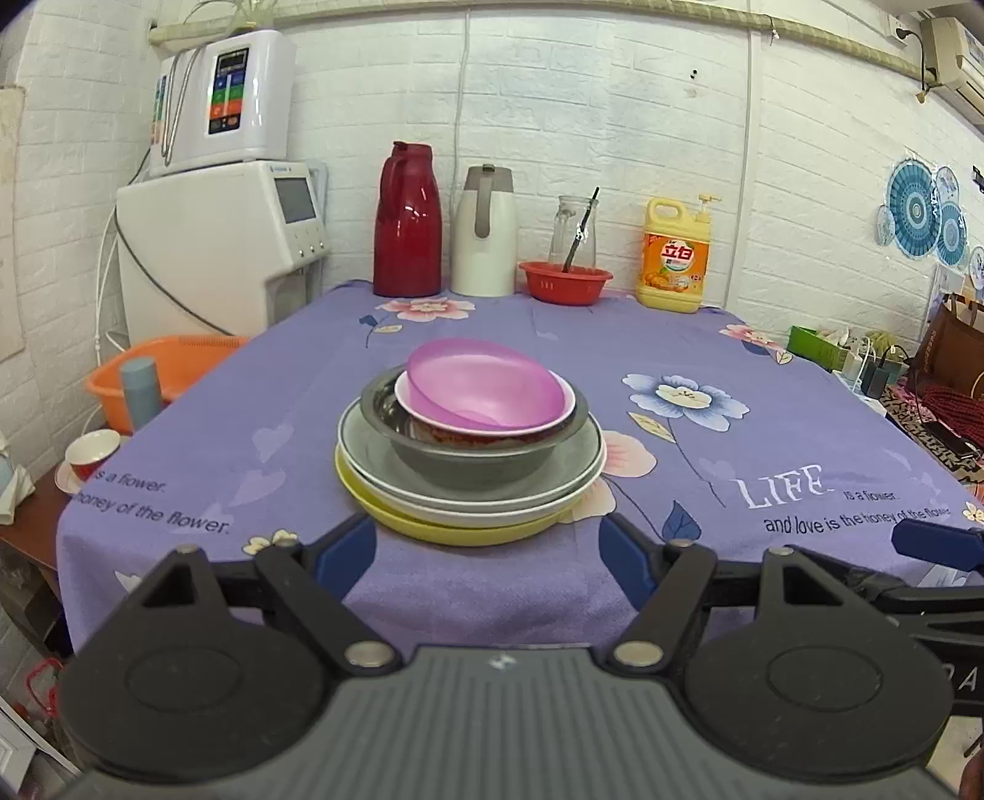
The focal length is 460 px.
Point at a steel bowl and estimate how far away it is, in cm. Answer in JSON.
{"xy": [507, 460], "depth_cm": 24.6}
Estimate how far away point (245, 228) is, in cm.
68.4
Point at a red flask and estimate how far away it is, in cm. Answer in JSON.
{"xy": [408, 212], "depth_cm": 77.2}
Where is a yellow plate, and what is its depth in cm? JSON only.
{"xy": [459, 537], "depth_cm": 24.0}
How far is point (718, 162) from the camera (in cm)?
86.6
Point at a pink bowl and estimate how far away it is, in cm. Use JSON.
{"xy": [480, 384], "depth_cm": 29.6}
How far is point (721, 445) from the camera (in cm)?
37.9
